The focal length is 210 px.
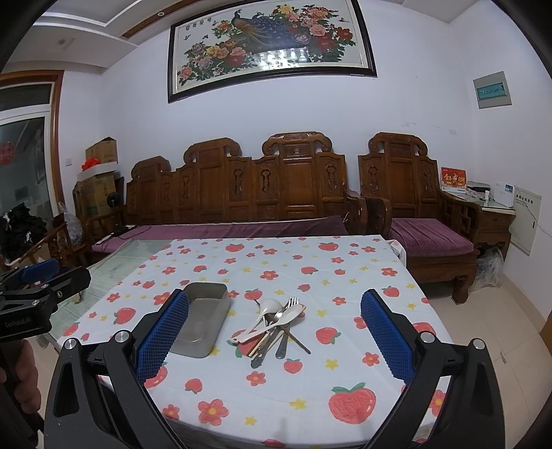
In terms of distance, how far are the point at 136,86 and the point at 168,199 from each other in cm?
137.6

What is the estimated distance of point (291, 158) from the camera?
151.1cm

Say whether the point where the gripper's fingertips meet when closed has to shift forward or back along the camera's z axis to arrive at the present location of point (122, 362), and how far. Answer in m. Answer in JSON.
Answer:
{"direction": "back", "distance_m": 0.079}

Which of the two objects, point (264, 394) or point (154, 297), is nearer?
point (264, 394)

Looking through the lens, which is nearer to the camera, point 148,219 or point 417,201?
point 417,201

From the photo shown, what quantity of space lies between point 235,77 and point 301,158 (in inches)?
35.09

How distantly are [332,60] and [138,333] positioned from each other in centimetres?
186.0

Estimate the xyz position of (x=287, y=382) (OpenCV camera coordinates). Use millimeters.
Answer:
(23, 262, 306)

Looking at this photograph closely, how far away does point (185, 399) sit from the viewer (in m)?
0.264

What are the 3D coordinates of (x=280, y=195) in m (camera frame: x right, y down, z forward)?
(0.041, -0.275, 1.555)

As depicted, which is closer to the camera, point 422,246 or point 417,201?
point 422,246

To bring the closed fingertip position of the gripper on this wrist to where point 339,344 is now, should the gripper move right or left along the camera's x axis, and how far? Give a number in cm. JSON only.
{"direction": "right", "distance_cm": 13.2}

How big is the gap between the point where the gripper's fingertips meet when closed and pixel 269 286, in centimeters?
48.7

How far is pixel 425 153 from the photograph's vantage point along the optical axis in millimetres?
1283

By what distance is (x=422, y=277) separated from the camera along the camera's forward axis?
918 mm

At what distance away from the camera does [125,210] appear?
1.833 metres

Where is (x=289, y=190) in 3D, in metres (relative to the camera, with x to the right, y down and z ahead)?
(0.111, -0.309, 1.540)

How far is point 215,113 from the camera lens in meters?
1.513

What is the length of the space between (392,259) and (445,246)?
539 millimetres

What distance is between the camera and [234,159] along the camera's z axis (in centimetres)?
158.7

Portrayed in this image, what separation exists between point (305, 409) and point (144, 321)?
0.316 metres

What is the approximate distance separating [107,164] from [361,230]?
2.330 m

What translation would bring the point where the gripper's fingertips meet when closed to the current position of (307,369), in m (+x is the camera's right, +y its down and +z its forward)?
(0.059, 0.214, 0.199)

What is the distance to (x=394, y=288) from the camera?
0.516 metres

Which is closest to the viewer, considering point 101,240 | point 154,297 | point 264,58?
point 154,297

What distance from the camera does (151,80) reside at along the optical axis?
1.452 metres

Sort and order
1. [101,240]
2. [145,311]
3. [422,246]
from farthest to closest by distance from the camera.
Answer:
[101,240], [422,246], [145,311]
